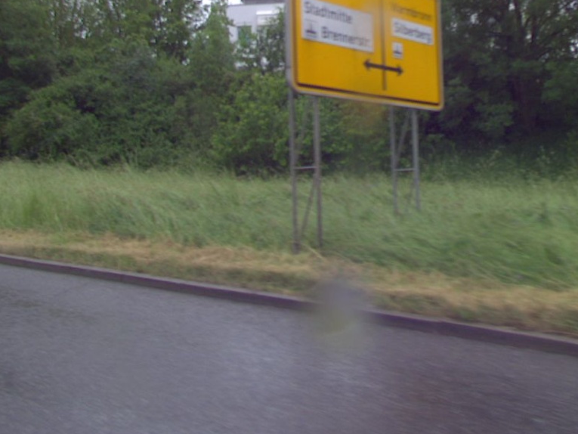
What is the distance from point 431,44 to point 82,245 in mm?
5399

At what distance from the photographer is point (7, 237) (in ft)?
38.9

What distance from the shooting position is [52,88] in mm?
26598

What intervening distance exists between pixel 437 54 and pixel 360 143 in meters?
13.1

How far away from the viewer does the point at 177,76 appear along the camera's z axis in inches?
1131

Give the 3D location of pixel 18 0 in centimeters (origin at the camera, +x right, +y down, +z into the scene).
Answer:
(-1086, -846, 2995)

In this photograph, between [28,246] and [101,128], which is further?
[101,128]

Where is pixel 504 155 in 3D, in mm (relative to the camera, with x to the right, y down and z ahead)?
(6338, -1772, 21909)

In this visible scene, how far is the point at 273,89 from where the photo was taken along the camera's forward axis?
2431 cm

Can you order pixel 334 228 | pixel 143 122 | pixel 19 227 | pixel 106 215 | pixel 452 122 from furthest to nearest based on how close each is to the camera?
pixel 143 122 > pixel 452 122 > pixel 19 227 > pixel 106 215 > pixel 334 228

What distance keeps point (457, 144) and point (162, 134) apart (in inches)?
414

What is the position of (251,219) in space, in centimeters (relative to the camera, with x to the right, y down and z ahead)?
(-48, 2, 993)

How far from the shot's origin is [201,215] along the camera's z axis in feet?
33.8

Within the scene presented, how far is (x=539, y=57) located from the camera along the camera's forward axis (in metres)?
23.8

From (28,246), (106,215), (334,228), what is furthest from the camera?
(106,215)

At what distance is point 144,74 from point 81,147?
3.77m

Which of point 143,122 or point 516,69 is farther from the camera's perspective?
point 143,122

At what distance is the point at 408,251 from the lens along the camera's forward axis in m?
7.78

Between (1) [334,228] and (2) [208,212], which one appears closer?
(1) [334,228]

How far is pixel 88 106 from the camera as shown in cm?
2739

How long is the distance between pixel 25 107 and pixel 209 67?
6925 mm

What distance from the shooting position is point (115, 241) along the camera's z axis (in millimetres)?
10318

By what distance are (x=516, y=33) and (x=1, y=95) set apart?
18.7 m
